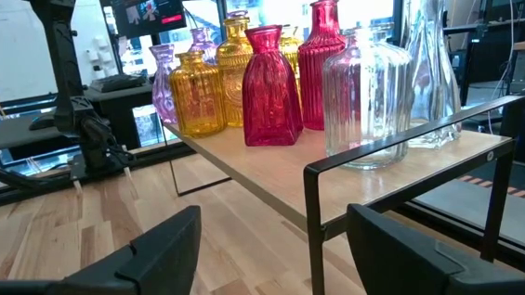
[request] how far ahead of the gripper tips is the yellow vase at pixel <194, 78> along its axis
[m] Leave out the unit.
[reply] 0.259
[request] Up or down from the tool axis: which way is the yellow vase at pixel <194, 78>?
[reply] up
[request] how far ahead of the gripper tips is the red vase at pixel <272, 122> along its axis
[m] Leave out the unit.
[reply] 0.194
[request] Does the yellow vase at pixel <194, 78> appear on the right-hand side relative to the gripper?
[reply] no
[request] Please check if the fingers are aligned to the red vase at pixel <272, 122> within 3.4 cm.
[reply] yes
